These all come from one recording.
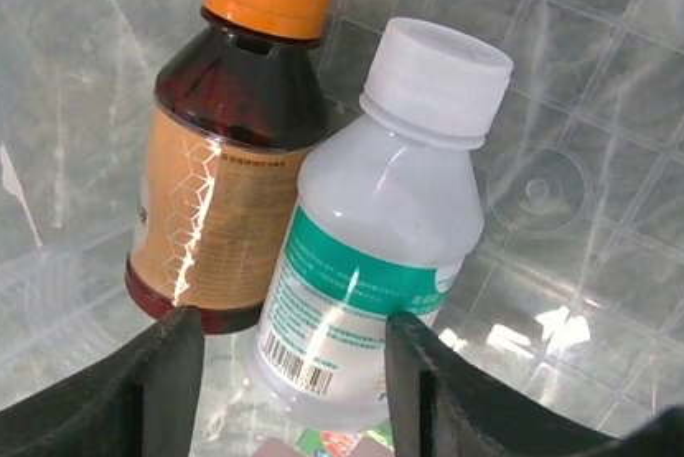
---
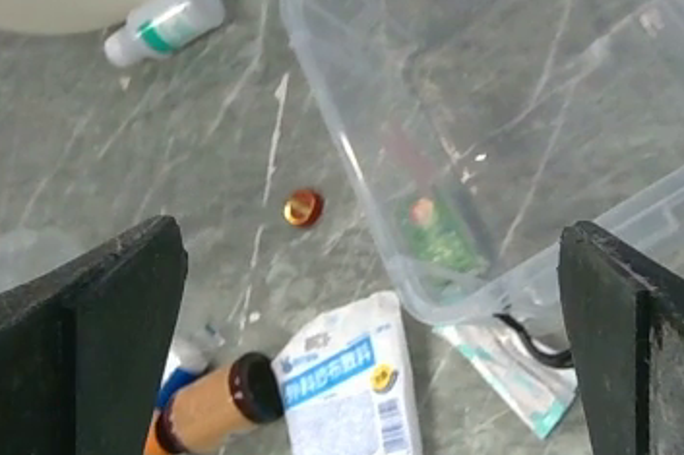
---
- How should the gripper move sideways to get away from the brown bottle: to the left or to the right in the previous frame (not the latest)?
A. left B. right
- B.
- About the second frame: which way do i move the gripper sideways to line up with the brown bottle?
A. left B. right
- A.
